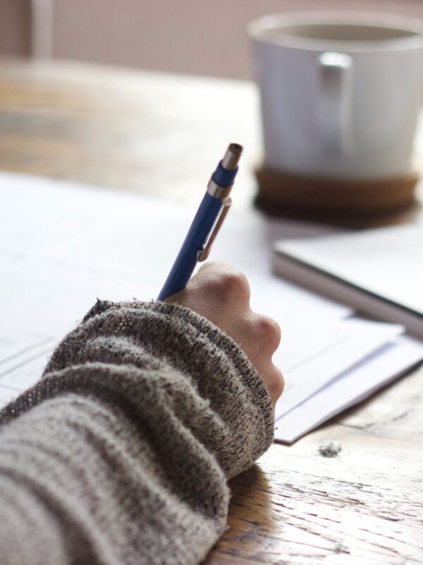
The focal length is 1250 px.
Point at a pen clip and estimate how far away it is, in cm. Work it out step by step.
Location: (215, 231)
Edge pixels: (200, 260), (230, 198)
Apparent size = sqrt((230 - 200)^2 + (260 - 198)^2) = 69 px
Actual size: about 3.1 cm
Distance = focal length * actual size / apparent size = 1250 * 3.1 / 69 = 56.2 cm
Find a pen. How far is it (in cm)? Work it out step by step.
Location: (204, 222)
Edge pixels: (164, 299), (239, 145)
Apparent size = sqrt((239 - 164)^2 + (299 - 145)^2) = 171 px
Actual size: about 7.7 cm
Distance = focal length * actual size / apparent size = 1250 * 7.7 / 171 = 56.3 cm
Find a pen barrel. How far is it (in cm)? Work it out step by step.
Location: (191, 246)
Edge pixels: (164, 299), (215, 198)
Apparent size = sqrt((215 - 164)^2 + (299 - 198)^2) = 113 px
Actual size: about 5.1 cm
Distance = focal length * actual size / apparent size = 1250 * 5.1 / 113 = 56.4 cm
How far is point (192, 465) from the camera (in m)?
0.50
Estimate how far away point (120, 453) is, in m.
0.48
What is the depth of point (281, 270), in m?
0.80
